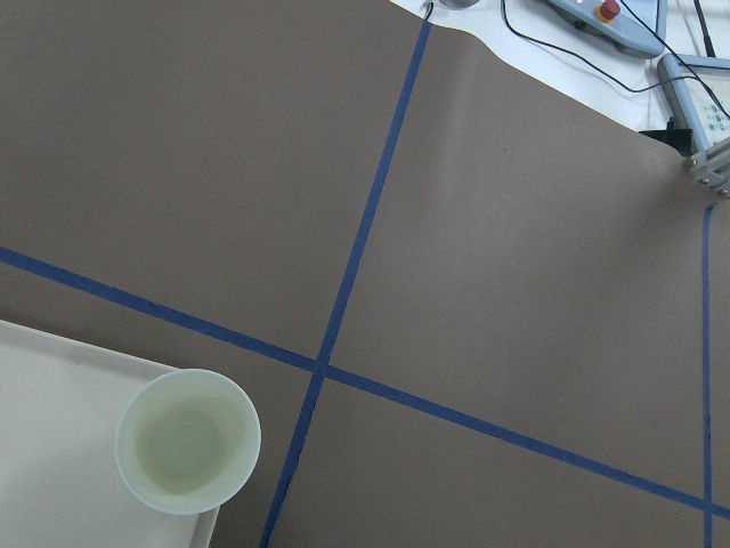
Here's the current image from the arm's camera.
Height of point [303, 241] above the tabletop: 0.0cm
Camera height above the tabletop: 40.3cm
